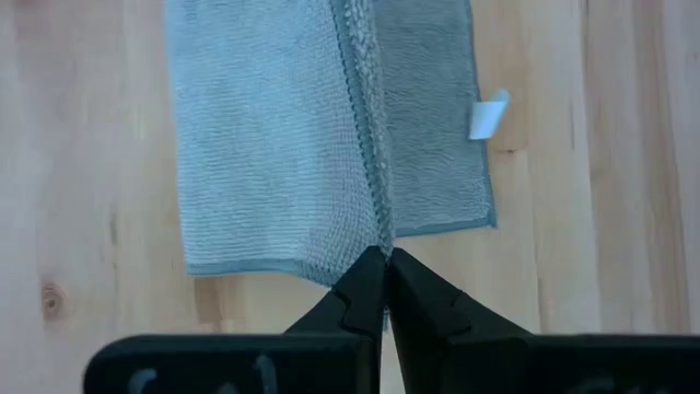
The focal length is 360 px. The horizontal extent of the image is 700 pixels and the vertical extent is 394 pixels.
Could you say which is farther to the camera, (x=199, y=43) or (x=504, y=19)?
(x=504, y=19)

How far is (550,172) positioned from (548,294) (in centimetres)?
7.6

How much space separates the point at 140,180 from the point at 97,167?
0.060 feet

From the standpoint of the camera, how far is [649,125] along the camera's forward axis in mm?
239

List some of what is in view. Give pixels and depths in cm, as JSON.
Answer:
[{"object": "small white tag", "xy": [488, 115], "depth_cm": 20.7}]

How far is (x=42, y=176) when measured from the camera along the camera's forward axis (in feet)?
0.51

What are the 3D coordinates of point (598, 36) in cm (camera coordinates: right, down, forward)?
(16.0, -10.7, 22.9)

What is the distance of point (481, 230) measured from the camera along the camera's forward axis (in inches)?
8.18

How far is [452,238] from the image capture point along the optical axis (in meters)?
0.20

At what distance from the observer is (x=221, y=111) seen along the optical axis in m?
0.16

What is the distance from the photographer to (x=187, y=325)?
168 mm

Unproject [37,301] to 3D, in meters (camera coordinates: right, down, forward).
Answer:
(-0.138, 0.044, 0.154)

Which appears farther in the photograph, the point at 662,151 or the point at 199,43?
the point at 662,151

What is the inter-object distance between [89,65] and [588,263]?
0.979ft

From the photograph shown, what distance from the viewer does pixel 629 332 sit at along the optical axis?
235 millimetres

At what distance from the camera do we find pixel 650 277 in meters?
0.24

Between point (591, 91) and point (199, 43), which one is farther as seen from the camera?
point (591, 91)

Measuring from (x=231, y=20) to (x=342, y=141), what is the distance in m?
0.08
